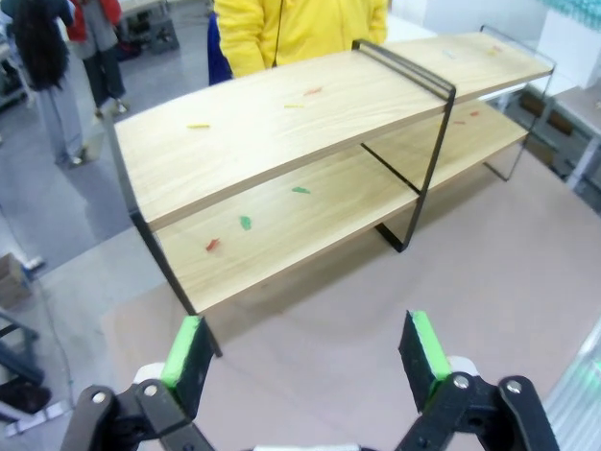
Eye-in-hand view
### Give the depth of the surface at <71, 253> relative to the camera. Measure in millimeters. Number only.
1724

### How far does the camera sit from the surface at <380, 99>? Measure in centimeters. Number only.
42

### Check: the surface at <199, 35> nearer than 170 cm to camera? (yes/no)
no

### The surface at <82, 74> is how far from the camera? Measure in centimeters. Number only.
316

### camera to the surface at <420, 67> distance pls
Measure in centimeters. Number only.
44

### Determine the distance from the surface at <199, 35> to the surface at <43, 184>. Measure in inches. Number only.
107

